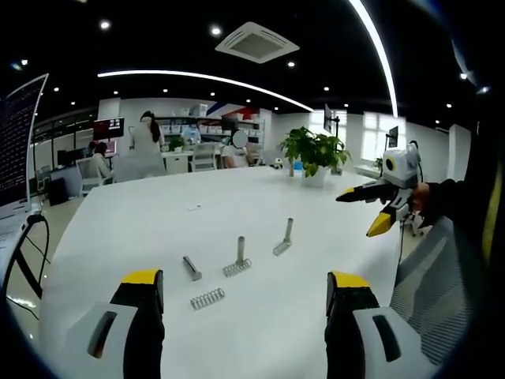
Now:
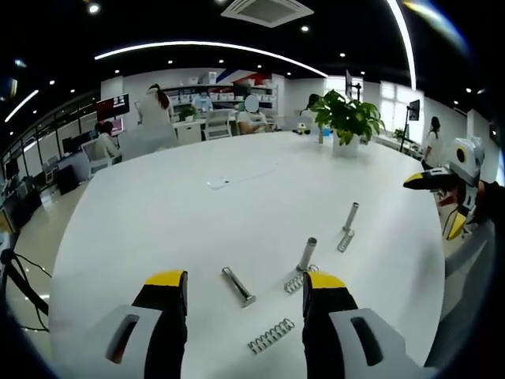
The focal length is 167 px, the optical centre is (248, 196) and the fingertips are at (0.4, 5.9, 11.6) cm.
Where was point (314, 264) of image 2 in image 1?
[248, 258]
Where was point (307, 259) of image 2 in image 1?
[241, 254]
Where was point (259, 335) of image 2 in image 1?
[199, 295]
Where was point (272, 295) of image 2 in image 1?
[214, 276]
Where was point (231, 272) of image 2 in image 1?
[189, 259]
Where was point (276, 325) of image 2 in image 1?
[212, 291]
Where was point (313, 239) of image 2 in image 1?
[242, 237]
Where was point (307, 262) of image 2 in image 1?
[242, 256]
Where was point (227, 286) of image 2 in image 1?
[184, 267]
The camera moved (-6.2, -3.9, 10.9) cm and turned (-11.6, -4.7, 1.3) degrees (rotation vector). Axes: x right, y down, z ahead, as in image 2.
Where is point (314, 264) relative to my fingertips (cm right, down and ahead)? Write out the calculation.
Match in image 1: (248, 258)
Lens distortion: too large to triangulate
Depth by eye ≈ 21.5 cm
Right of the camera ≈ 9.5 cm
Down from the camera ≈ 9.7 cm
From the fingertips = (right, down, depth) − fingertips = (9.5, 9.7, 21.5) − (0.4, 5.9, 11.6) = (9.1, 3.8, 9.9) cm
Is that point where the fingertips would close? no
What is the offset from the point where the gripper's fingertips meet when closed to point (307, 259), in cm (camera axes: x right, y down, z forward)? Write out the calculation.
Match in image 1: (241, 254)
Lens distortion: too large to triangulate
Depth by eye ≈ 19.1 cm
Right of the camera ≈ 7.4 cm
Down from the camera ≈ 7.9 cm
From the fingertips = (right, down, depth) − fingertips = (7.4, 7.9, 19.1) − (0.4, 5.9, 11.6) = (7.0, 2.0, 7.5) cm
Is that point where the fingertips would close? no
